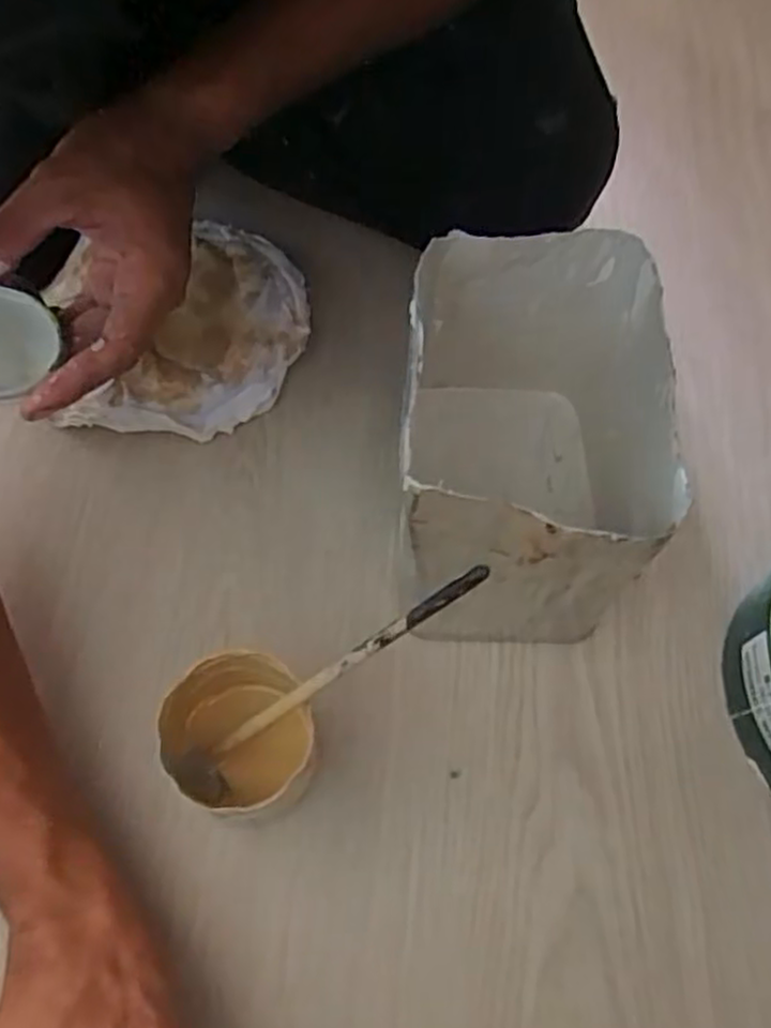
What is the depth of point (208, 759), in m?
0.304
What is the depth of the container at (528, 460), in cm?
38.5
